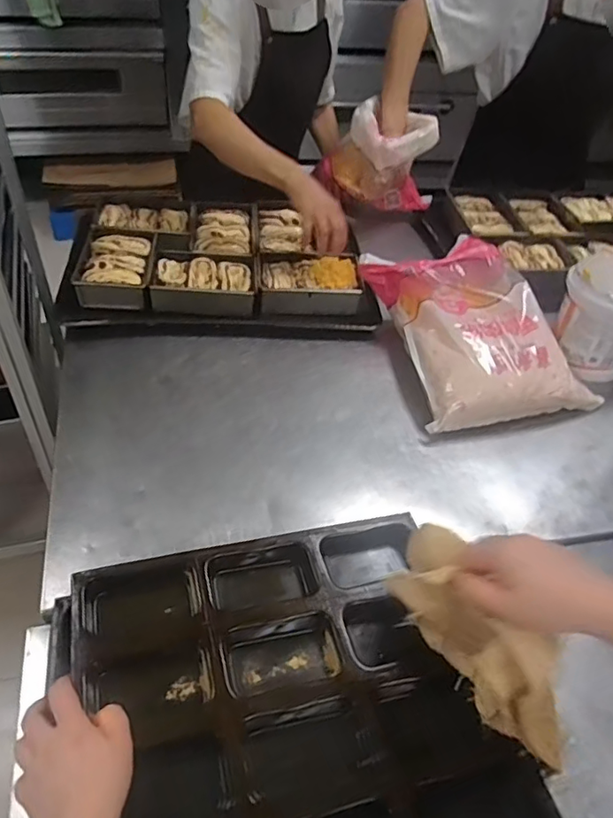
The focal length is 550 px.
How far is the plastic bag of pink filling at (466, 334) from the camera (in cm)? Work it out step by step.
Opposite edges: (362, 256), (602, 403)
Actual span ≈ 48.7 cm
Span in the image = √((602 - 362)² + (403 - 256)²) = 281 px
Depth = focal length · actual span / span in the image = 550 · 48.7 / 281 = 95.3 cm
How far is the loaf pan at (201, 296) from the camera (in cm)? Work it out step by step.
Opposite edges: (149, 287), (254, 292)
Actual span ≈ 20.0 cm
Span in the image = √((254 - 149)² + (292 - 287)²) = 105 px
Depth = focal length · actual span / span in the image = 550 · 20.0 / 105 = 104.8 cm
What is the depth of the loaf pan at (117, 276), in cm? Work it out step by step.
Opposite edges: (74, 271), (150, 271)
Actual span ≈ 14.5 cm
Span in the image = 150 - 74 = 76 px
Depth = focal length · actual span / span in the image = 550 · 14.5 / 76 = 104.9 cm
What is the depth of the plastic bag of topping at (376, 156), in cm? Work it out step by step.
Opposite edges: (318, 180), (428, 202)
Actual span ≈ 25.3 cm
Span in the image = √((428 - 318)² + (202 - 180)²) = 112 px
Depth = focal length · actual span / span in the image = 550 · 25.3 / 112 = 124.2 cm
